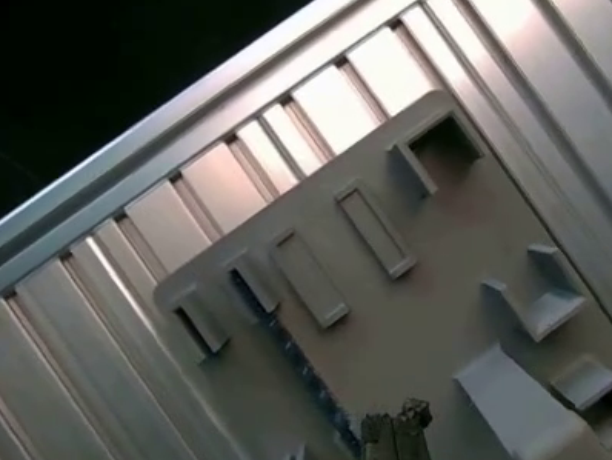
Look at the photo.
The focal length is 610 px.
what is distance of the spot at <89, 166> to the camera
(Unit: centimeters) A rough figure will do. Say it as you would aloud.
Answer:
thirty-six centimetres
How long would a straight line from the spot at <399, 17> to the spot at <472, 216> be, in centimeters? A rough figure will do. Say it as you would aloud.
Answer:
thirteen centimetres
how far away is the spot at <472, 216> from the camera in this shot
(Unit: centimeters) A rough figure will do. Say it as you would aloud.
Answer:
thirty-five centimetres
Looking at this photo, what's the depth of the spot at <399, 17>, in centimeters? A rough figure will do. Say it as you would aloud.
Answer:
thirty-five centimetres
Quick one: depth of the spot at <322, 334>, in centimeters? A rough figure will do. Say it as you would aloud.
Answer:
thirty-five centimetres
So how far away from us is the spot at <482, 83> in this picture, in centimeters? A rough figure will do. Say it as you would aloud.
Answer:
thirty-five centimetres
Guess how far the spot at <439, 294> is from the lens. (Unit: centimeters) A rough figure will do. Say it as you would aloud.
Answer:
thirty-five centimetres
